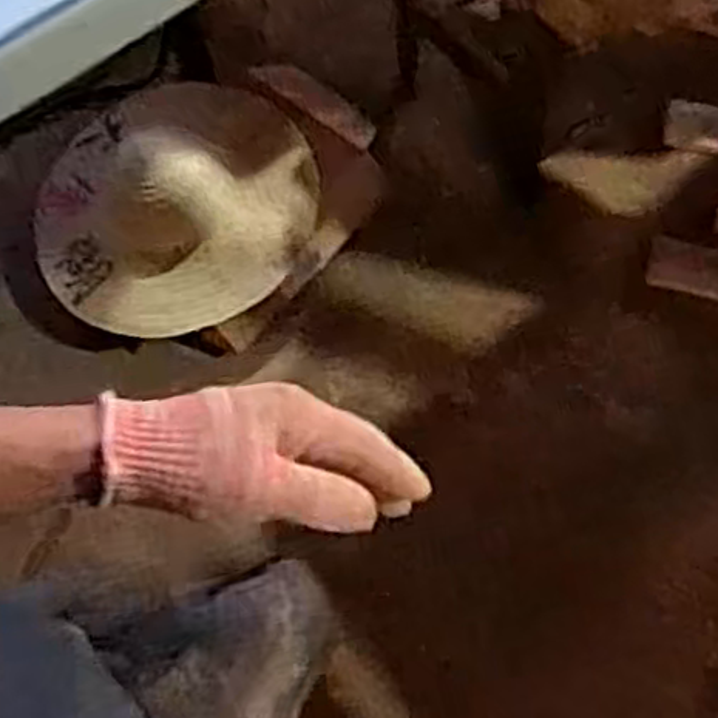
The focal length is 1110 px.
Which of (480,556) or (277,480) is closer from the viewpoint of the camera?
(277,480)

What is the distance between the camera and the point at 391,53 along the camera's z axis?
1740 millimetres

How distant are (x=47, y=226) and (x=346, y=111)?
0.480 m

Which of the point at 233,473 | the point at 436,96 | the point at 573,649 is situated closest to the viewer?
the point at 233,473

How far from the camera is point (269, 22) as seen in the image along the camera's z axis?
170.2 cm

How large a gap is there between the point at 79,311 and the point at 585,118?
0.822 meters

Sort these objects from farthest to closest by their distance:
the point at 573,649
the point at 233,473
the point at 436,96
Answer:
the point at 436,96, the point at 573,649, the point at 233,473

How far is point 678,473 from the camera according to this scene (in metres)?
1.561

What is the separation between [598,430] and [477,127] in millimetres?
507

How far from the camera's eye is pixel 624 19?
1.215m

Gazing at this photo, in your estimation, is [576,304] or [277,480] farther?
[576,304]

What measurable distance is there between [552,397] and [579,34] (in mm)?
562

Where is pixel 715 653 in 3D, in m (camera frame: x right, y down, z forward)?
(0.472, 0.390, 1.466)

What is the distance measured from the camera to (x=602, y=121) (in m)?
1.700

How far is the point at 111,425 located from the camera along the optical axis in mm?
559

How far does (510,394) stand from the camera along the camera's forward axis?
1.620 metres

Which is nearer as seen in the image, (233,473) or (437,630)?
(233,473)

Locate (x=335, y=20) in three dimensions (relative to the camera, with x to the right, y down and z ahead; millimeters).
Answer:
(-37, -528, 1704)

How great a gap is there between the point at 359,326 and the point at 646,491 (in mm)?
481

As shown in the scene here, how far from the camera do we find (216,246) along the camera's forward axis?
1.577 meters

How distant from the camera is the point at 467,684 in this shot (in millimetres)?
1530

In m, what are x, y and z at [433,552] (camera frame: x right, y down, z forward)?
(0.107, 0.276, 1.609)

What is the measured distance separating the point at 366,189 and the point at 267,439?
1.126 m
